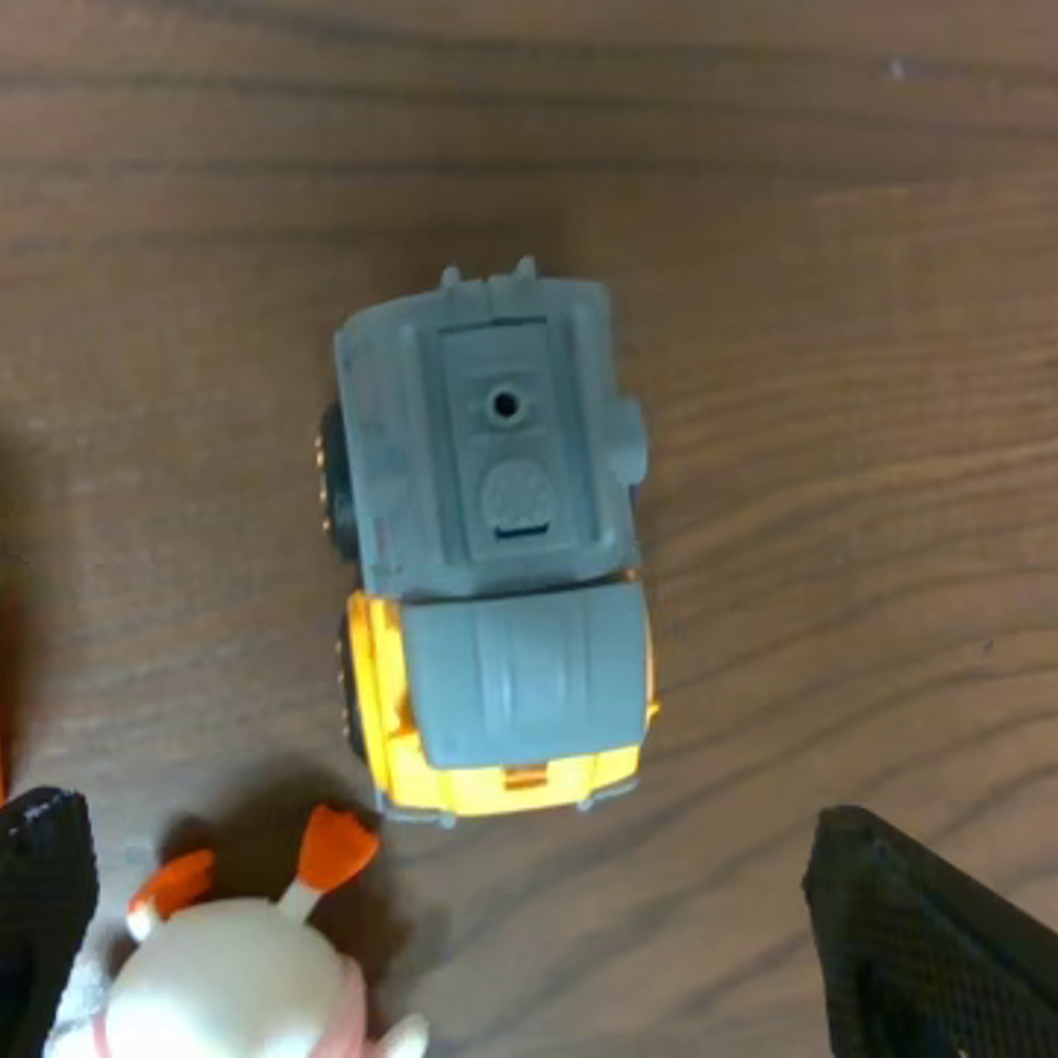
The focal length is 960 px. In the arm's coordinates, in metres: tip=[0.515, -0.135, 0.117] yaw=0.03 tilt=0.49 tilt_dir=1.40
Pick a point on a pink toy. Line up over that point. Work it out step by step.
Pink toy: at (233, 985)
Spot straight below the gripper: (401, 744)
Offset right in the image ≈ -0.030 m
Offset up in the image ≈ -0.048 m
Image right, in the arm's axes = (cos(yaw), sin(yaw)) = (cos(0.03), sin(0.03)) = (1.000, 0.030)
Image up, in the arm's axes = (-sin(yaw), cos(yaw)) = (-0.030, 1.000)
Move = offset right * image right + offset up * image up = -0.030 * (1.000, 0.030) + (-0.048) * (-0.030, 1.000) = (-0.029, -0.049) m
Target = tip + move = (0.515, -0.135) + (-0.029, -0.049) = (0.486, -0.184) m
Length of the move = sqrt((-0.029)^2 + (-0.049)^2) = 0.057 m
Lined up to begin with (within 0.02 m)? 0.057 >= 0.02, so no
